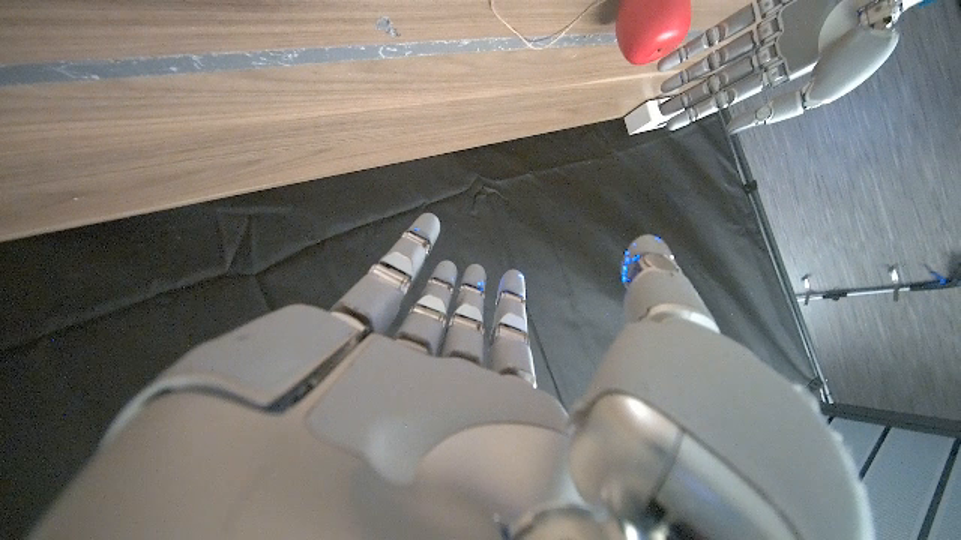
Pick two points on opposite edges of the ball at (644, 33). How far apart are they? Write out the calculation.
True span ≈ 7.1 cm
Opposite edges: (616, 33), (686, 33)
Span in pixels = 686 - 616 = 70 px
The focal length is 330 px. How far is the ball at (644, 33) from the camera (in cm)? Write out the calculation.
Depth = focal length × true span / span in pixels = 330 × 7.1 / 70 = 33.5 cm
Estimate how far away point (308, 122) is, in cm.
38.0
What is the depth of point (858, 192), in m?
1.525
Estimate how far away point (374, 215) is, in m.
0.552
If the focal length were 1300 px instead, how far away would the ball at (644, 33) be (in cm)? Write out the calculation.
Depth = focal length × true span / span in pixels = 1300 × 7.1 / 70 = 131.9 cm
